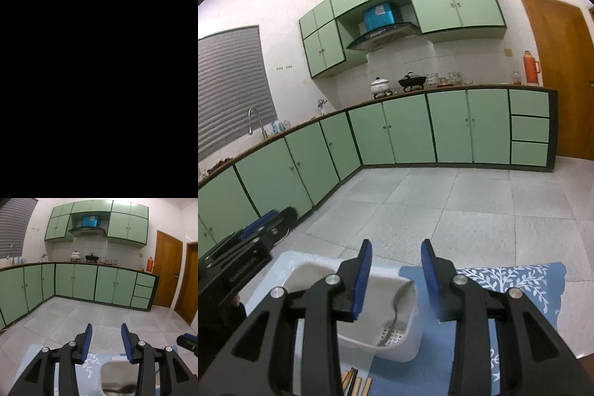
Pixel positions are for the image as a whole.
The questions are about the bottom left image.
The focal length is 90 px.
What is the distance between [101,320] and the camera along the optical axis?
1352 mm

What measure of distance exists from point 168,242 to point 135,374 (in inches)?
108.62

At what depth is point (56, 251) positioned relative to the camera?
2.197m

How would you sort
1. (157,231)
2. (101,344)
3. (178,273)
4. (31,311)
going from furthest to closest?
(178,273) → (157,231) → (31,311) → (101,344)

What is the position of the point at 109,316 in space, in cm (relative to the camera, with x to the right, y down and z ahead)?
(17.1, 31.2, 147.6)

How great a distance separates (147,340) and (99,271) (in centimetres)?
137.9

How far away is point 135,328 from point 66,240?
2.421 meters

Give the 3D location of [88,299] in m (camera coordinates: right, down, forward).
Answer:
(-0.219, 0.047, 1.897)

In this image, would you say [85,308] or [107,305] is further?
[107,305]

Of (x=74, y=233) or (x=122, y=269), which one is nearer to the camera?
(x=122, y=269)

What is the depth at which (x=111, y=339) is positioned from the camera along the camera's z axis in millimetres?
994

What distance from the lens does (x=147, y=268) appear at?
64.64 inches

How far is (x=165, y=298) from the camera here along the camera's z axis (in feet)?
6.876

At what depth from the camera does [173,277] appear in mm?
1870

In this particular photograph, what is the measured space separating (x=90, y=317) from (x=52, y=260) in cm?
203.5

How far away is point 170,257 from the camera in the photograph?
172.7 centimetres

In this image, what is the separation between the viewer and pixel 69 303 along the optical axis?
175.2 centimetres

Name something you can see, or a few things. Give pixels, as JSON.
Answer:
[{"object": "blurred dark spoon bowl", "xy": [127, 388]}]
